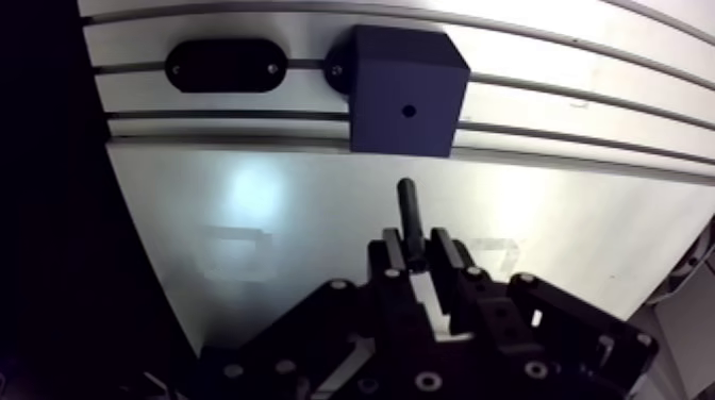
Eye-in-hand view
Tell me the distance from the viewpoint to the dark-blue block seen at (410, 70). About 25.1 cm.
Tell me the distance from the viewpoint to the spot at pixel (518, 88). About 33.1 cm.
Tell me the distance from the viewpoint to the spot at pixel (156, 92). About 33.2 cm.
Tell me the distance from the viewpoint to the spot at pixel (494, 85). About 33.0 cm.
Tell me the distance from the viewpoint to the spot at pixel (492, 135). About 36.7 cm.
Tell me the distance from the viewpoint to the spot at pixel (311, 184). About 39.5 cm.
